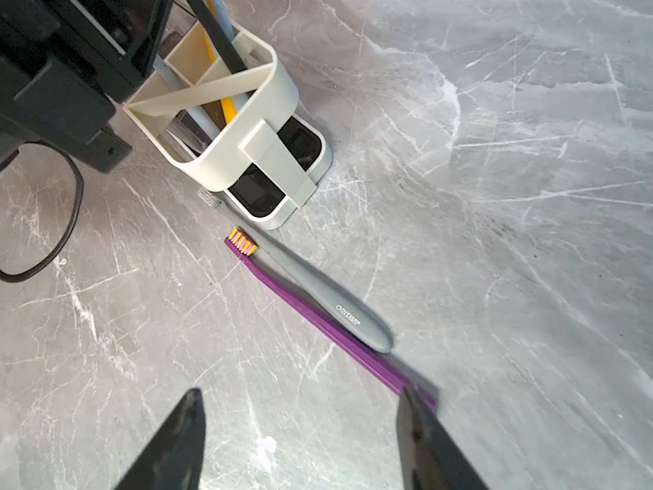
* **end effector lateral offset to the purple toothbrush at (366, 356):** right by 40mm
* **the dark toothbrush at (213, 26) horizontal offset from tool tip:** left by 47mm
* **the white toothbrush holder at (269, 105) left or right of hand:** left
* **end effector approach offset of the purple toothbrush at (366, 356):** 107mm
* **fingertips → the grey toothbrush at (316, 295):** 171mm
